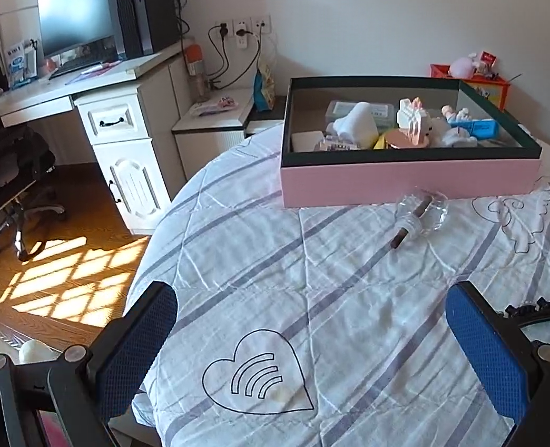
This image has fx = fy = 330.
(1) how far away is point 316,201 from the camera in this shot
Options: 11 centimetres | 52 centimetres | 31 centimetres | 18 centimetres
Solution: 31 centimetres
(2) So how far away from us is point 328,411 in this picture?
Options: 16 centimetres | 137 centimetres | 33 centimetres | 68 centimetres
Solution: 16 centimetres
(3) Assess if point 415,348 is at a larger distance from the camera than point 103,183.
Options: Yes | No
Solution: No
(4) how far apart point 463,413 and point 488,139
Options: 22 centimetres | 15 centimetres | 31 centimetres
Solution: 31 centimetres
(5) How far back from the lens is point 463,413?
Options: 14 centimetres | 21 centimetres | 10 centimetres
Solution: 14 centimetres
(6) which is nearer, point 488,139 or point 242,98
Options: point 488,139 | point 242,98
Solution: point 488,139
